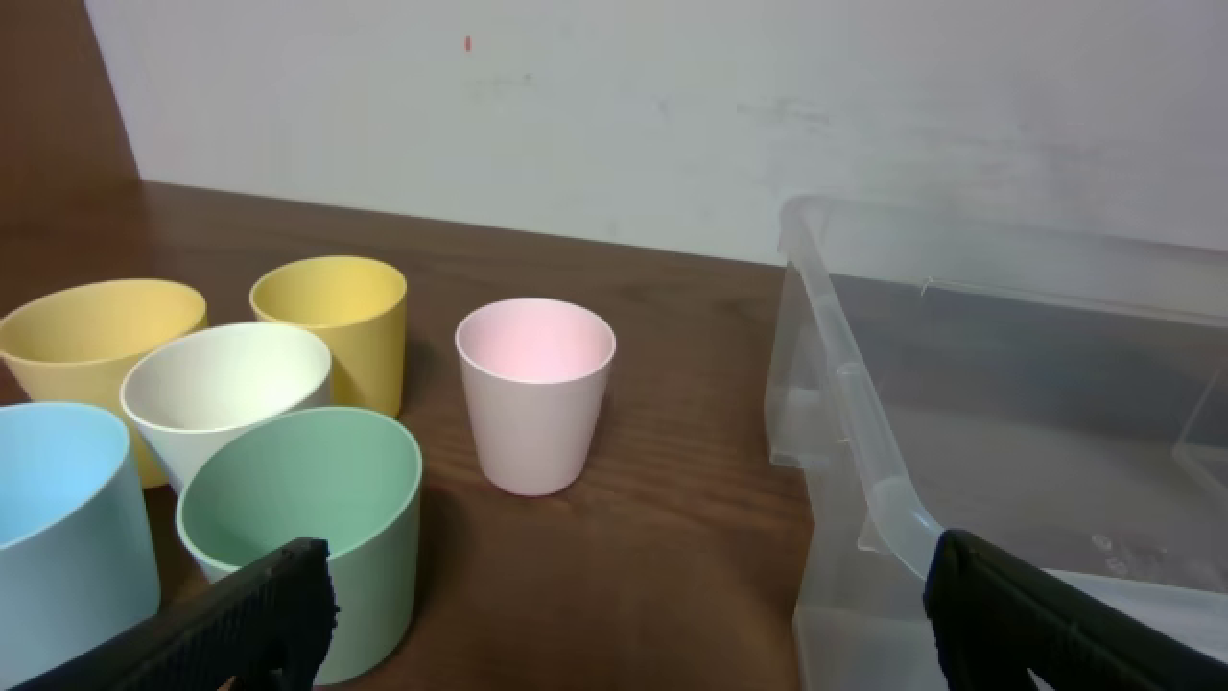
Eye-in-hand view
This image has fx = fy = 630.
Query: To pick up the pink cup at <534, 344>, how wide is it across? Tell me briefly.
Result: I'd estimate 6.7 cm.
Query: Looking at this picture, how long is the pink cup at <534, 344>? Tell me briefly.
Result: That's around 10.3 cm.
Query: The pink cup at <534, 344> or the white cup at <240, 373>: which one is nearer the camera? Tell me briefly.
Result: Pretty sure it's the white cup.
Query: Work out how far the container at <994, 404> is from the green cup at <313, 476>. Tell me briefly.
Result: 41.6 cm
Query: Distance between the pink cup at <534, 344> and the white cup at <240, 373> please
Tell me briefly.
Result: Approximately 14.2 cm.
